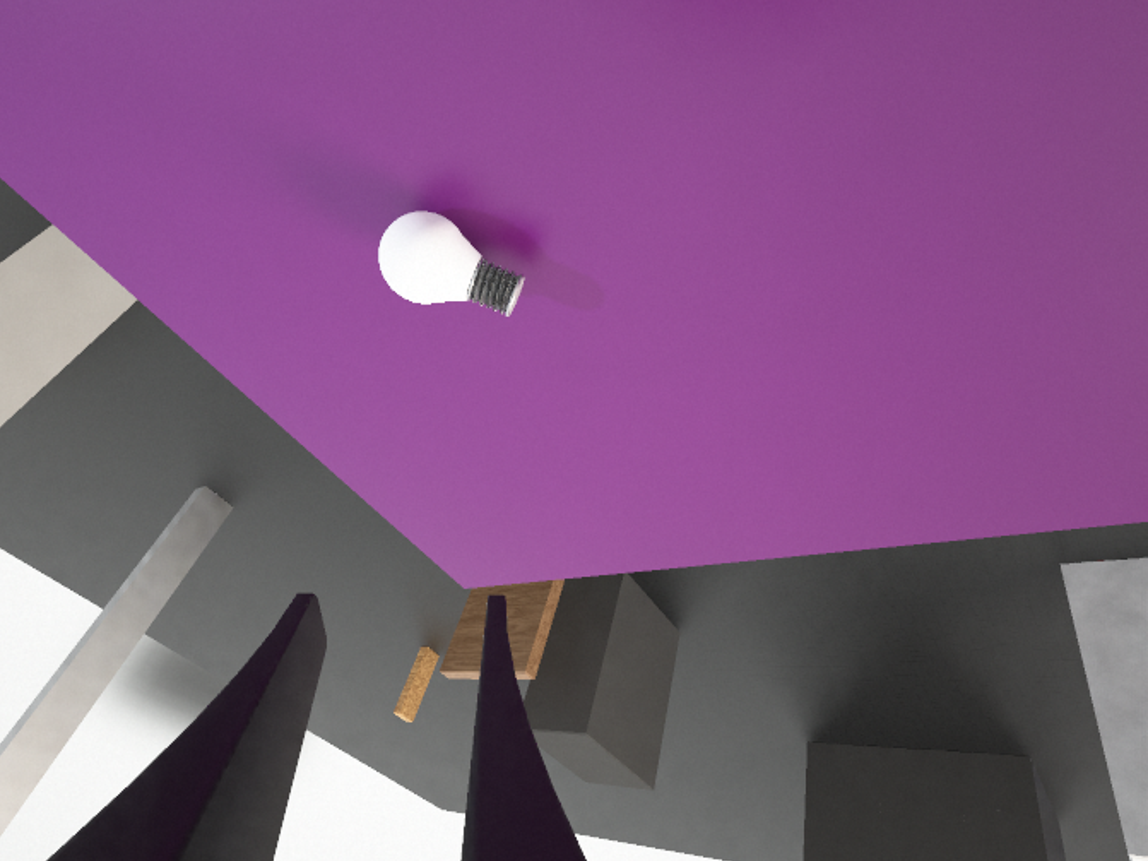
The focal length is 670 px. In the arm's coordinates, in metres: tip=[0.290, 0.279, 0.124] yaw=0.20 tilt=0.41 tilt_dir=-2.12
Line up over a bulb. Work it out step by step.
Bulb: pixel (442, 266)
Where the gripper would land: (612, 158)
Offset right in the image ≈ -0.053 m
Offset up in the image ≈ -0.034 m
Image right, in the arm's axes = (cos(yaw), sin(yaw)) = (cos(0.20), sin(0.20)) = (0.980, 0.199)
Image up, in the arm's axes = (-sin(yaw), cos(yaw)) = (-0.199, 0.980)
Move = offset right × image right + offset up × image up = -0.053 × (0.980, 0.199) + (-0.034) × (-0.199, 0.980) = (-0.045, -0.044) m
New position = tip + move = (0.290, 0.279) + (-0.045, -0.044) = (0.245, 0.235) m
Distance to move = √((-0.045)² + (-0.044)²) = 0.063 m
Lined up already (within 0.02 m)? 0.063 ≥ 0.02, so no
